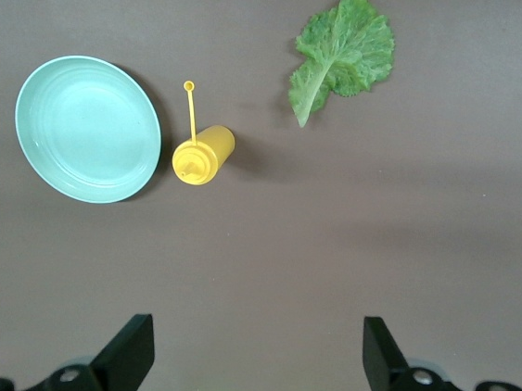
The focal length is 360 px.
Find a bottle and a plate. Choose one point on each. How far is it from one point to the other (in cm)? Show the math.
Bottle: at (201, 154), depth ≈ 36.2 cm
Plate: at (86, 128), depth ≈ 50.1 cm
Offset across the image ≈ 20.2 cm
Depth offset = 50.1 − 36.2 = 13.9 cm
Straight-line distance = √(offset across the image² + depth offset²) = √(20.2² + 13.9²) = 24.5 cm
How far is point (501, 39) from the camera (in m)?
0.454
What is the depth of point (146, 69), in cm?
48.0
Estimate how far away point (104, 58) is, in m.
0.478
